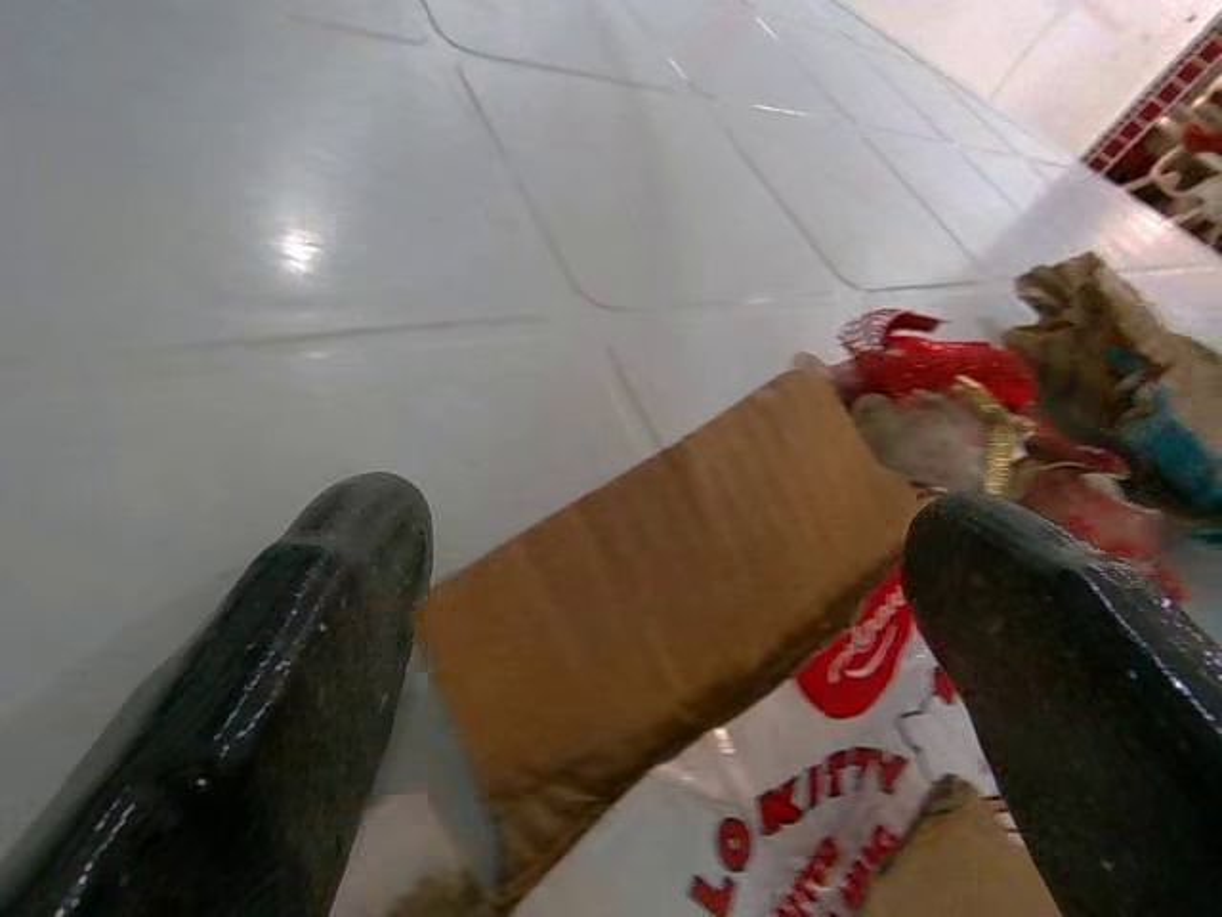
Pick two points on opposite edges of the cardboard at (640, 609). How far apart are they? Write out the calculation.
Actual size: about 3.7 cm
Edges: (561, 513), (730, 718)
Size in the image = sqrt((730 - 561)^2 + (718 - 513)^2) = 266 px
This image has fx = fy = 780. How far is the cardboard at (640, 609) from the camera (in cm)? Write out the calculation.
Depth = focal length * actual size / size in the image = 780 * 3.7 / 266 = 10.8 cm
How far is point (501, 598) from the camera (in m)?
0.101
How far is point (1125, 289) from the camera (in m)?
0.226
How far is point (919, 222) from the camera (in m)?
0.317
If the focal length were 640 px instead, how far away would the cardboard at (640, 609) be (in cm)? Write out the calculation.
Depth = focal length * actual size / size in the image = 640 * 3.7 / 266 = 8.9 cm
